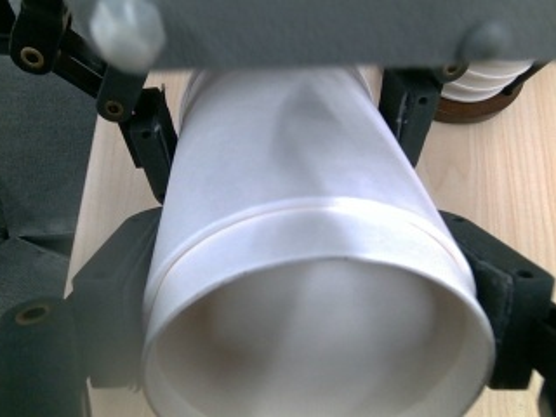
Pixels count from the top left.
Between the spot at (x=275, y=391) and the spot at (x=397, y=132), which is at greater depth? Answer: the spot at (x=397, y=132)
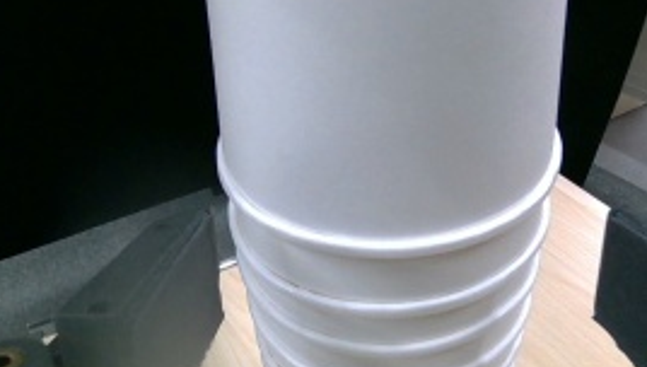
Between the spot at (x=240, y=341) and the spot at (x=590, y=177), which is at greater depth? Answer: the spot at (x=590, y=177)
